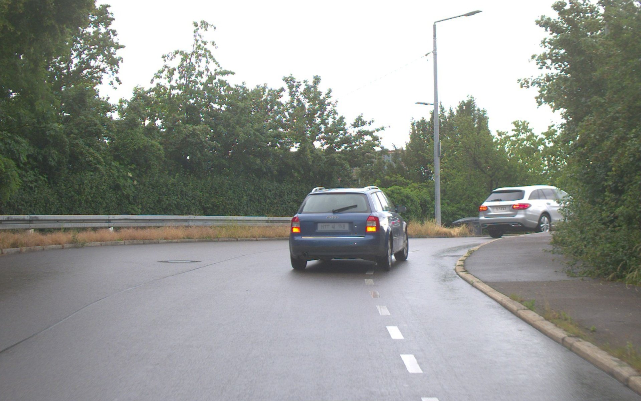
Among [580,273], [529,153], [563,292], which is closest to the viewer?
[563,292]

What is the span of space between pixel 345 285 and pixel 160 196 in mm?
20324

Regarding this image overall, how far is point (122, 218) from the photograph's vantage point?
30.5 m

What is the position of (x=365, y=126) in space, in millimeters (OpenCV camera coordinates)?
(1829, -2670, 44093)

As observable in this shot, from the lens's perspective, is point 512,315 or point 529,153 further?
point 529,153

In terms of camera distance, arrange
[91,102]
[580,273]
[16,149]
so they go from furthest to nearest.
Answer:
[91,102], [16,149], [580,273]

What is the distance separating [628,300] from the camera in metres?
13.5

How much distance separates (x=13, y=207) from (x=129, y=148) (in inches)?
233

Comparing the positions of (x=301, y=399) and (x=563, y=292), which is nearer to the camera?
(x=301, y=399)

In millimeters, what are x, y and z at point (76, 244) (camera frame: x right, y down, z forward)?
(-5681, 1118, 26853)

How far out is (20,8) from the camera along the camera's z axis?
22.7 meters

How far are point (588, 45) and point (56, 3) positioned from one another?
11455mm

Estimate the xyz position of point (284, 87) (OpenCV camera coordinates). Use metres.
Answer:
(-1.25, -4.02, 42.57)

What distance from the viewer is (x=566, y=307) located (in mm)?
12900

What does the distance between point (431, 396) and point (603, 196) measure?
43.4ft

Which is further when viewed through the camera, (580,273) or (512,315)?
(580,273)

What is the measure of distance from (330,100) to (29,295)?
1161 inches

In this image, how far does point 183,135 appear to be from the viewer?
4016 cm

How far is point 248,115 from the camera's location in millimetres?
39705

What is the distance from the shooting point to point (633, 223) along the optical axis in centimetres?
1758

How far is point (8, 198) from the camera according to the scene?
99.5 ft

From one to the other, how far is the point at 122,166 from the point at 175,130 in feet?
16.8

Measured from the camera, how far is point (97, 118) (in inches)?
1337
